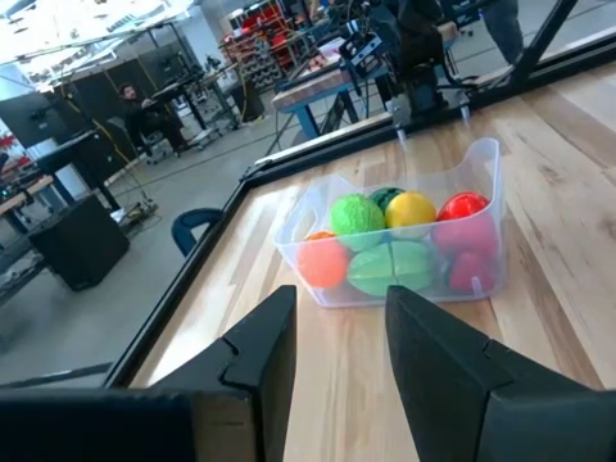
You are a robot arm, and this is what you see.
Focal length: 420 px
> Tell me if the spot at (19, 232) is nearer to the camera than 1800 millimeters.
no
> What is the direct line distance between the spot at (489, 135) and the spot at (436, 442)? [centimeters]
57.5 centimeters
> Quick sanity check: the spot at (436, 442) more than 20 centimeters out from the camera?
no
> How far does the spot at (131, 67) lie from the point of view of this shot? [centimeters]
486.6 centimeters
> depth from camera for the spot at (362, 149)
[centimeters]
75.1 centimeters
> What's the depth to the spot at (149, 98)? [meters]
4.978 meters
